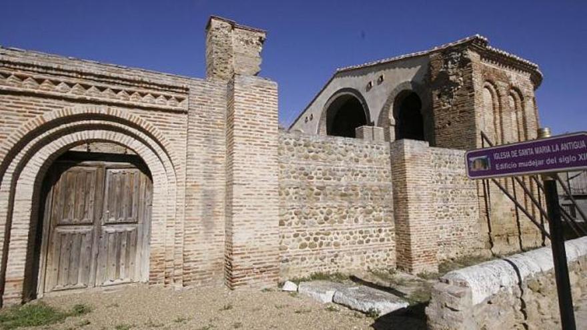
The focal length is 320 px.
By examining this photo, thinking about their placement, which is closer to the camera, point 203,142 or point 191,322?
point 191,322

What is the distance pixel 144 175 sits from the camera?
6.58 meters

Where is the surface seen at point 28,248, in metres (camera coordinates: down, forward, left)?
(1.38, 5.33, 4.39)

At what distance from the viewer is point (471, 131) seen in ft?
37.7

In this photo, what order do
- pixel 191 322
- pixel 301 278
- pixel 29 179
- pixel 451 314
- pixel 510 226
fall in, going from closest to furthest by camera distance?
pixel 451 314 < pixel 191 322 < pixel 29 179 < pixel 301 278 < pixel 510 226

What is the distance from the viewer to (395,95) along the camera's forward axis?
1445 cm

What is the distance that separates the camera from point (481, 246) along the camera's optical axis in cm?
1019

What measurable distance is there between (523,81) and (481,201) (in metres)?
7.16

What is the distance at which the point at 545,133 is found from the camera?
2908 millimetres

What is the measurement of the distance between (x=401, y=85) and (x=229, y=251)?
11245mm

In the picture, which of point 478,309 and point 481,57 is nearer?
point 478,309

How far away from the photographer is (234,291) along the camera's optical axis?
5.90 m

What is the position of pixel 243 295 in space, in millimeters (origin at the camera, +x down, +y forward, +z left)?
(2316, 5734, 885)

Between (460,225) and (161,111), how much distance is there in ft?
29.0

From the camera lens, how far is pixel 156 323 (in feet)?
14.6

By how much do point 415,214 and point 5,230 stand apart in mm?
8147

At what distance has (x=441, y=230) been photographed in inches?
364

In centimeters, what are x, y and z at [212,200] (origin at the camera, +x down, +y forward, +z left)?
(70, 637, 160)

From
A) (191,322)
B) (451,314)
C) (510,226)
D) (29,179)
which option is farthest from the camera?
(510,226)

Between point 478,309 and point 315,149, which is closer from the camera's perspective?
point 478,309

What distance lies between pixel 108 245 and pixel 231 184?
260 centimetres

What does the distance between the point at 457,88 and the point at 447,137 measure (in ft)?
6.01

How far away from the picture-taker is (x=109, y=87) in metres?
5.94
